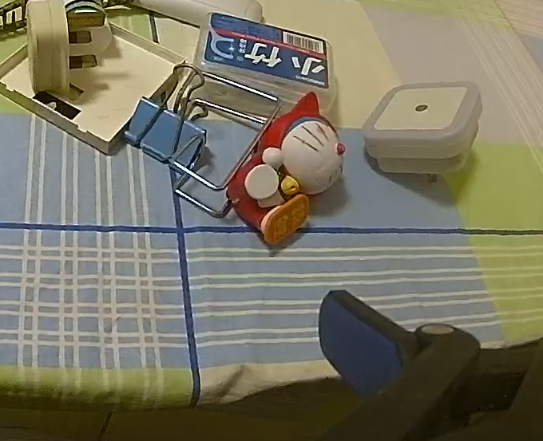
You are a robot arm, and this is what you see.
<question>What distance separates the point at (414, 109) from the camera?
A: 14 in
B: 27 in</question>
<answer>A</answer>
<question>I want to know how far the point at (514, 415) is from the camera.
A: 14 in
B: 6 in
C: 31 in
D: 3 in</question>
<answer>D</answer>
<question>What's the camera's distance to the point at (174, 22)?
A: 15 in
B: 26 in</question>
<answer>A</answer>
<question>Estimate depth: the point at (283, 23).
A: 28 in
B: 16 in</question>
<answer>B</answer>
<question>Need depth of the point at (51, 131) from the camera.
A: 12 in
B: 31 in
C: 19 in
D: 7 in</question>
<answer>A</answer>
